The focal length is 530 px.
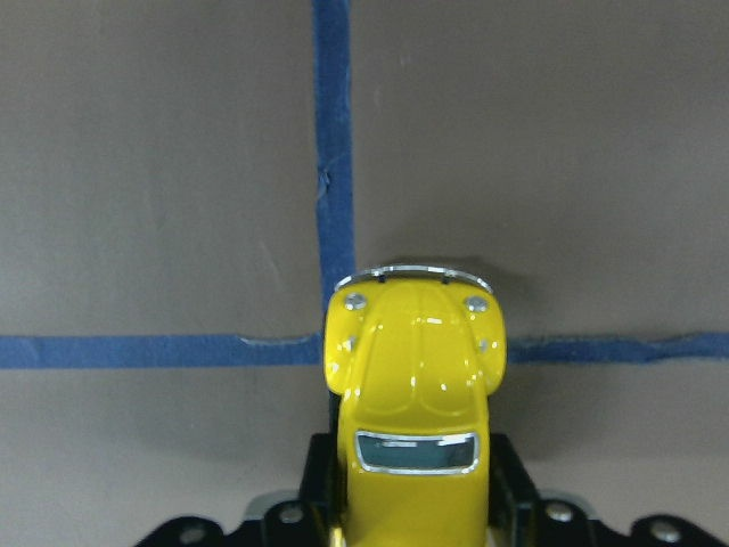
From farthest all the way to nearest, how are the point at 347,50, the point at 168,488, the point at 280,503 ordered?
the point at 168,488 > the point at 347,50 > the point at 280,503

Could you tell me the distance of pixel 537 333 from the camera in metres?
0.157

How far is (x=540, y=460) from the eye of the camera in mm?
164

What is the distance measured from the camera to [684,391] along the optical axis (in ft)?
0.525

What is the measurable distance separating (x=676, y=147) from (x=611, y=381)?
0.231 ft

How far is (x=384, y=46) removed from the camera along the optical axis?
14.4 cm

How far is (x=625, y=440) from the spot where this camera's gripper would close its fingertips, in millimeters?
68

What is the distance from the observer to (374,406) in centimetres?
12.4

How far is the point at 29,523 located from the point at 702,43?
0.247 meters

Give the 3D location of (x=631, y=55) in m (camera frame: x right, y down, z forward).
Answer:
(0.072, -0.060, 0.144)

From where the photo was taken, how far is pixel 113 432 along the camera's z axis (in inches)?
6.38

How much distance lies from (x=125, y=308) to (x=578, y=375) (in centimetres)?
13.7

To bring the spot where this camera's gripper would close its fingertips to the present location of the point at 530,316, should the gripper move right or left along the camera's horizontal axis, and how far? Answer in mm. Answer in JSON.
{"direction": "right", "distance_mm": 36}

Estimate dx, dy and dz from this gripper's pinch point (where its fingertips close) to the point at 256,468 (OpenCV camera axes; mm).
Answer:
(-47, 3, 3)

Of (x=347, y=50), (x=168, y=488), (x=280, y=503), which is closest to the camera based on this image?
(x=280, y=503)

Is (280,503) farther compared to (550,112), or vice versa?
(550,112)

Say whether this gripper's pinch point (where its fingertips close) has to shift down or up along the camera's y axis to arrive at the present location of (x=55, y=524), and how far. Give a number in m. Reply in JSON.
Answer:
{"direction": "down", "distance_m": 0.022}

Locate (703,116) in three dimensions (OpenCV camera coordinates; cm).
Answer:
(9.4, -4.4, 14.7)

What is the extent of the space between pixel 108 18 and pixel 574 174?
0.136 m

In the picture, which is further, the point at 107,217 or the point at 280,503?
the point at 107,217

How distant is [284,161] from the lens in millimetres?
149

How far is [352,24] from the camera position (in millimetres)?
143

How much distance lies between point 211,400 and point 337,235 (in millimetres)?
64

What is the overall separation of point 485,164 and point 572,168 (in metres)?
0.025

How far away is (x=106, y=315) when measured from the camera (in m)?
0.156

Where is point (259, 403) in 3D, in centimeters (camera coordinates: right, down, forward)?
(-3.4, 4.0, 16.1)
